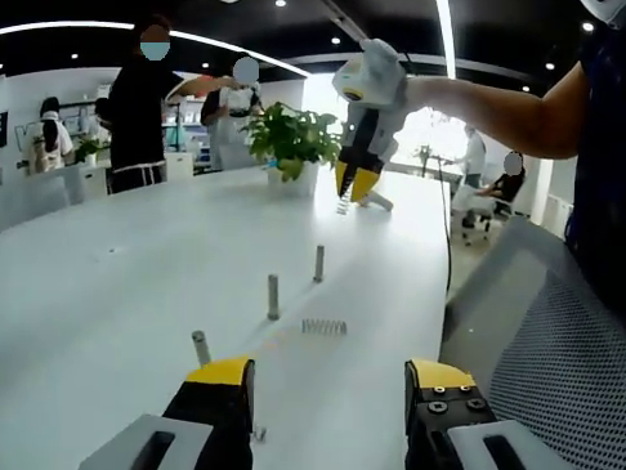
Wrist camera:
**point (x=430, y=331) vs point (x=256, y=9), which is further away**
point (x=256, y=9)

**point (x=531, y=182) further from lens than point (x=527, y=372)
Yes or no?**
yes

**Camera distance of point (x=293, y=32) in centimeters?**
383.9

